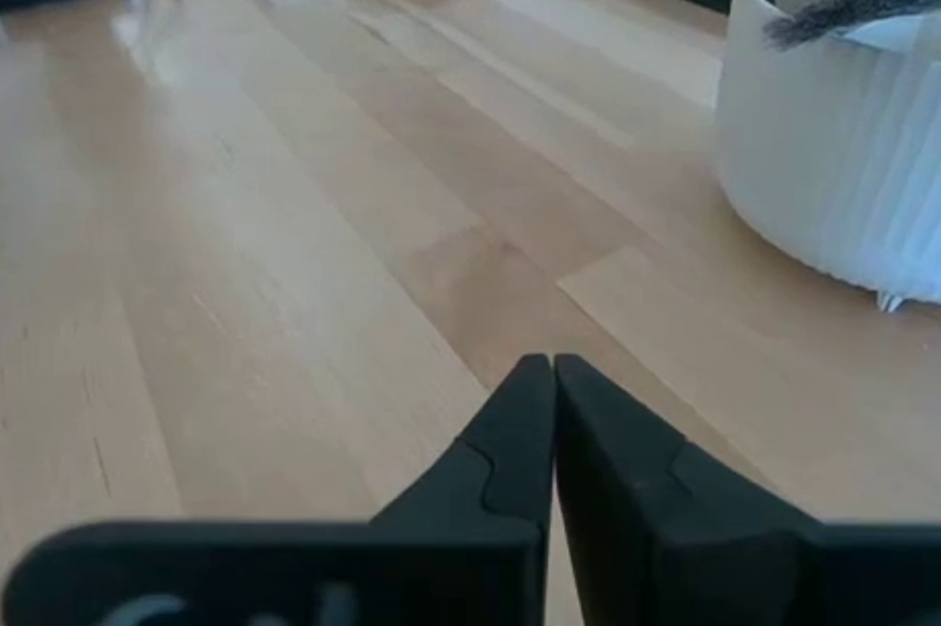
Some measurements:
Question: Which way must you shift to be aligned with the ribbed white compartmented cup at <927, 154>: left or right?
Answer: right

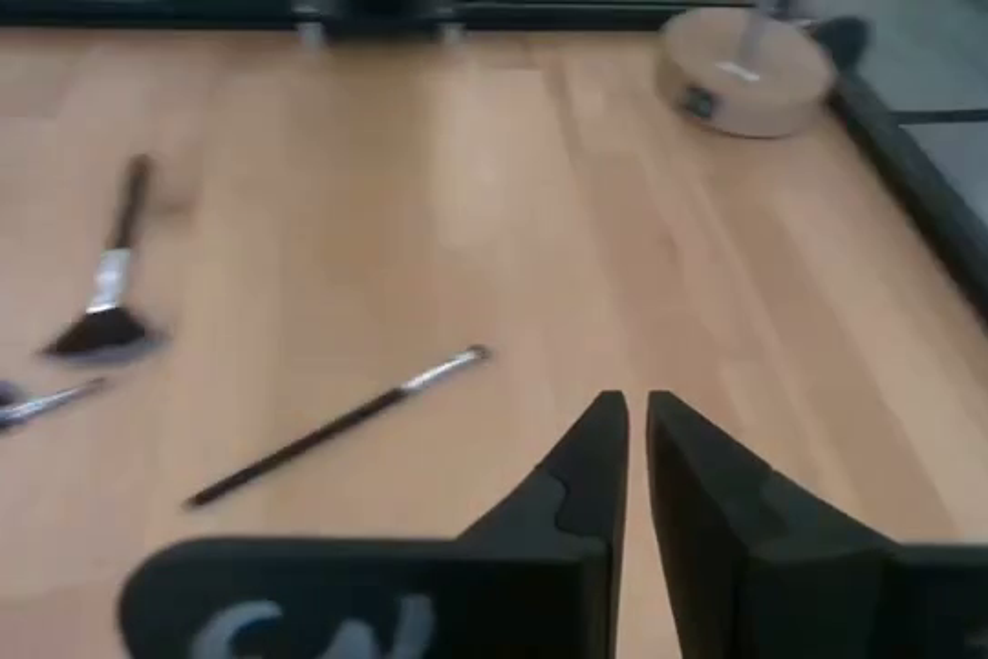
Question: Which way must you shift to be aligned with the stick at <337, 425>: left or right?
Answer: left

